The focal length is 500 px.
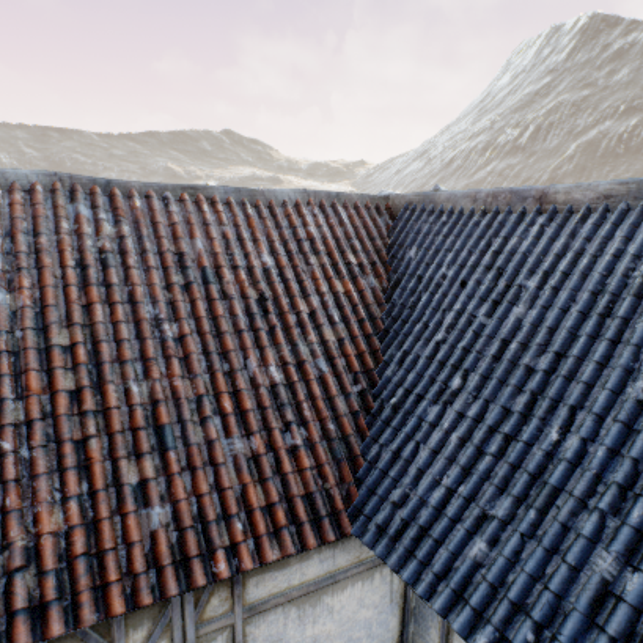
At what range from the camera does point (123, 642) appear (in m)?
3.70

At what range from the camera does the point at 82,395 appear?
428 centimetres

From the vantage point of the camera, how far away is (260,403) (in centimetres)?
483

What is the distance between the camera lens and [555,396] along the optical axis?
3788 mm

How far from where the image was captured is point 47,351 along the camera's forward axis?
14.5 ft

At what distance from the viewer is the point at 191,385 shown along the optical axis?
4.72 metres

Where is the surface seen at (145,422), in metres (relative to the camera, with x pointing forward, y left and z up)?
(4.35, 1.49, -0.86)

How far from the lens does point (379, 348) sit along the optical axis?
5.76m

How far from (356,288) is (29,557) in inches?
165

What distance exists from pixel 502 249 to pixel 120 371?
396cm

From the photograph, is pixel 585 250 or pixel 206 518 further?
pixel 585 250

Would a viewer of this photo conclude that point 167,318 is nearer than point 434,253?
Yes

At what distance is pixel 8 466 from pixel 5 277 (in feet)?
5.92

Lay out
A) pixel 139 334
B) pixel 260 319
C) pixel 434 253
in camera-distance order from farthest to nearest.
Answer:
pixel 434 253 > pixel 260 319 > pixel 139 334

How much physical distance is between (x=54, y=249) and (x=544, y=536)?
195 inches

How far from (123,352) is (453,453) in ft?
9.98

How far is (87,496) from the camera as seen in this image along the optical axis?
389cm

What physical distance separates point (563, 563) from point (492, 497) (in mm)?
687

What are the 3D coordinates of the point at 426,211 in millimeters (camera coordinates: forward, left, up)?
(6764, -1439, 1478)

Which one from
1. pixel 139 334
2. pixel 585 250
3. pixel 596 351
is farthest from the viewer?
pixel 139 334

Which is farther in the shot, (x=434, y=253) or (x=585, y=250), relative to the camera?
(x=434, y=253)

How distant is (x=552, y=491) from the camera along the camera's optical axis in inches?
133

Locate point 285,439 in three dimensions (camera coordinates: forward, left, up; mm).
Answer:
(4729, 328, -1114)
